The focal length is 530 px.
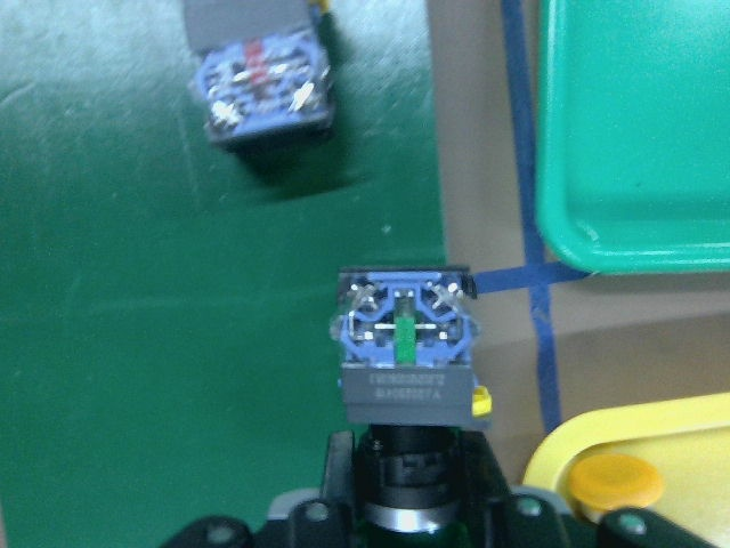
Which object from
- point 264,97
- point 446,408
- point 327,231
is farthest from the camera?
point 327,231

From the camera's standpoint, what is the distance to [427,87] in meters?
0.165

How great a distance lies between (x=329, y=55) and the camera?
16.3 cm

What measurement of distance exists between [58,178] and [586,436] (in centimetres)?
21.5

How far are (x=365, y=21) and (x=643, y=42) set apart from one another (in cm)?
14.7

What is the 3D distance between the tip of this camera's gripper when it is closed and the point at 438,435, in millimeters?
37

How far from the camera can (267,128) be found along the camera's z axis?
0.146m

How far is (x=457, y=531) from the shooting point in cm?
10.9

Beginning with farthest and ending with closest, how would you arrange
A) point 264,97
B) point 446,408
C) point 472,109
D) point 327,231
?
point 472,109
point 327,231
point 264,97
point 446,408

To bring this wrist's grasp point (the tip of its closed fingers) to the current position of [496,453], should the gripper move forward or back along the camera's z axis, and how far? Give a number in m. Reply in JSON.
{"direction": "forward", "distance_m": 0.086}

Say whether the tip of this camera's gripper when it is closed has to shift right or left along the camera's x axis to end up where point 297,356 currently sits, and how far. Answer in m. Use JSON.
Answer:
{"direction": "left", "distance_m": 0.034}

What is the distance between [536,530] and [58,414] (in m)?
0.143

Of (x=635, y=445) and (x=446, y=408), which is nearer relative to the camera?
(x=446, y=408)

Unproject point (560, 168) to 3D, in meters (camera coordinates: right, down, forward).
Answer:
(0.078, -0.043, 0.215)

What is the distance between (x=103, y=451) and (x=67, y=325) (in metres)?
0.041

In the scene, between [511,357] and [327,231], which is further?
[511,357]

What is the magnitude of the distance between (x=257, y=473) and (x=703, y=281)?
216 millimetres

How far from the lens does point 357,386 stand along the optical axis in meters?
0.123

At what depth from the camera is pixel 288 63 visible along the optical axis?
0.146 metres

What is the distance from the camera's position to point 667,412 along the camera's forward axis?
0.219 metres

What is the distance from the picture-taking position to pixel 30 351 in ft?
0.532

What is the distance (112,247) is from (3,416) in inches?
2.45

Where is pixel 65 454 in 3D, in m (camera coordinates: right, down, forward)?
(-0.094, 0.056, 0.165)

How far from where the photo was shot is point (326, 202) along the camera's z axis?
16.6 centimetres

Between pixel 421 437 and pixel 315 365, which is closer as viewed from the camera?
pixel 421 437

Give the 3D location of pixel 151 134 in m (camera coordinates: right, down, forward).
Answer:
(-0.066, -0.043, 0.161)

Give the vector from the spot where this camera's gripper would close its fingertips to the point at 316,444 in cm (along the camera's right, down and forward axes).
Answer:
(-2.8, -0.3, 1.0)
